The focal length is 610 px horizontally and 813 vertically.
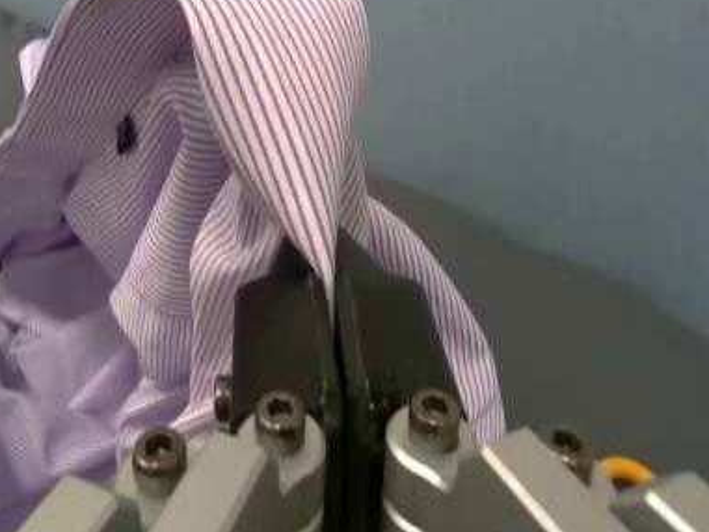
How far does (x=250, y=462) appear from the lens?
79mm

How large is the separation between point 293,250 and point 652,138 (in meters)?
0.493

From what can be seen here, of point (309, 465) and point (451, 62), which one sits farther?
point (451, 62)

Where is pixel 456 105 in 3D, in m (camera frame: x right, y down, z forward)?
(0.092, -0.111, 0.581)

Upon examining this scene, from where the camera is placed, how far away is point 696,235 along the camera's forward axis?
0.566 meters

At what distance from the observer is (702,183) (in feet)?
1.793

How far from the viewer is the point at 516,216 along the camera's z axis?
2.011ft

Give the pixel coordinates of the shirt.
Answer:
(227, 101)

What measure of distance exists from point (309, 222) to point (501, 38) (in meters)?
0.460

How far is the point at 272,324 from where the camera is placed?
11.3cm

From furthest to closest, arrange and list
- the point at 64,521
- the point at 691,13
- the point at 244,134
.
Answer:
the point at 691,13
the point at 244,134
the point at 64,521

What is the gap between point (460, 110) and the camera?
582 millimetres

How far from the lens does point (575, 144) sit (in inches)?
22.20

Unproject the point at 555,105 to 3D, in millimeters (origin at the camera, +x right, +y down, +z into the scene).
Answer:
(170, -104, 555)

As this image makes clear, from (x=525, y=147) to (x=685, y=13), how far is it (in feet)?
0.458

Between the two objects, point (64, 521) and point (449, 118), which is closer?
point (64, 521)

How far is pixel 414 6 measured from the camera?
55.2 centimetres
